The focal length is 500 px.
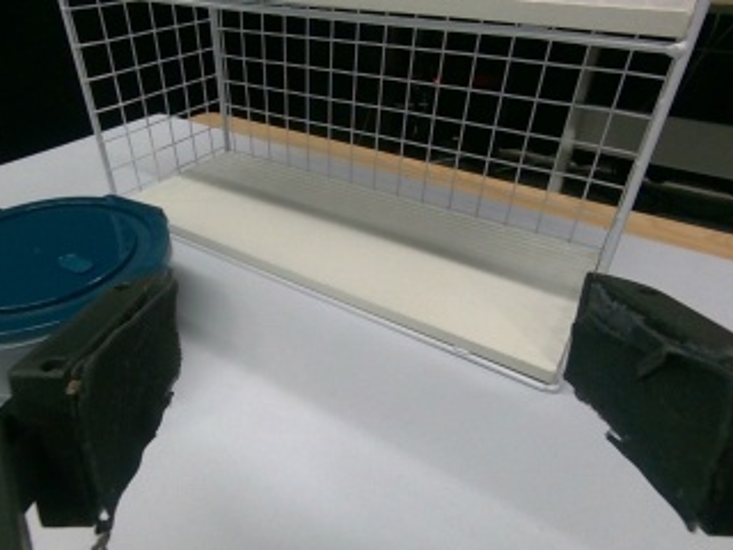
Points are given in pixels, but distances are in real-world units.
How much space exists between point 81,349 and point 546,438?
0.857ft

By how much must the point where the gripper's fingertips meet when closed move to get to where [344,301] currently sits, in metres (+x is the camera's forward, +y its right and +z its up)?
(0.240, -0.015, -0.012)

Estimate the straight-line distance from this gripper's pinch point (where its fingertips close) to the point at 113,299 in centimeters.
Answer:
5.3

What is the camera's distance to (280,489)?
23.9cm

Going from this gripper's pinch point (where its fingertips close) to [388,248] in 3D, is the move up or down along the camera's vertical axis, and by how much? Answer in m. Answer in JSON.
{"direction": "up", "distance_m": 0.027}

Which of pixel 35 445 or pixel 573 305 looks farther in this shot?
pixel 573 305

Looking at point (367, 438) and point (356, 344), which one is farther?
point (356, 344)

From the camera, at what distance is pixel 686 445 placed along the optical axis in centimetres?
7.0

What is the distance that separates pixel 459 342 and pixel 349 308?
0.079m

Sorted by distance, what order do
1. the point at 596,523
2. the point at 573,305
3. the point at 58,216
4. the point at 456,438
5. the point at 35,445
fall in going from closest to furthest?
the point at 35,445 < the point at 596,523 < the point at 456,438 < the point at 58,216 < the point at 573,305

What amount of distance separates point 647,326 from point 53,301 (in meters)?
0.256

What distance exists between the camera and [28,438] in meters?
0.061

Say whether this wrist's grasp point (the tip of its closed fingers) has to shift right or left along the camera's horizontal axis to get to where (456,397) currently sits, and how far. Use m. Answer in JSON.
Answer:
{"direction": "right", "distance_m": 0.053}

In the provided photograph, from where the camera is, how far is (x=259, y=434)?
0.264 m

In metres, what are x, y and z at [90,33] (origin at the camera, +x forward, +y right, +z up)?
(0.645, -0.376, 0.330)

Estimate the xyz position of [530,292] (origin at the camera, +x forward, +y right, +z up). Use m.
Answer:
(0.359, 0.114, -0.012)

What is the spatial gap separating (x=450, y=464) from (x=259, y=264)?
0.669ft

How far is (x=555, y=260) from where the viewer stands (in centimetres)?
39.6

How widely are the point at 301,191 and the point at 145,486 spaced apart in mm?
306

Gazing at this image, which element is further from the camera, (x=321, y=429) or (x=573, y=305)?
(x=573, y=305)

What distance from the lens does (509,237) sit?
0.421 meters

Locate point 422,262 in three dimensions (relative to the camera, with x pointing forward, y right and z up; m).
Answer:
(0.383, 0.042, 0.010)

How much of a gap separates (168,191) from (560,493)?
401 mm

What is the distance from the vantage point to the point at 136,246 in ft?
0.935

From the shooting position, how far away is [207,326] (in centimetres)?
33.2

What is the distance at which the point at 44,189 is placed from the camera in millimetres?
488

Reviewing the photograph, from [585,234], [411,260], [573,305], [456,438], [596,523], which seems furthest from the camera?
[585,234]
